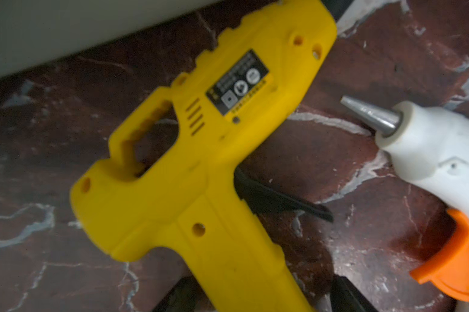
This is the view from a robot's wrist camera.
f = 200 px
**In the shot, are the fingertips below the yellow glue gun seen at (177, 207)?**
yes

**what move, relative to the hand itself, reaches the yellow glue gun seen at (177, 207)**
left: 2.8 cm, up: 4.7 cm and back: 0.7 cm

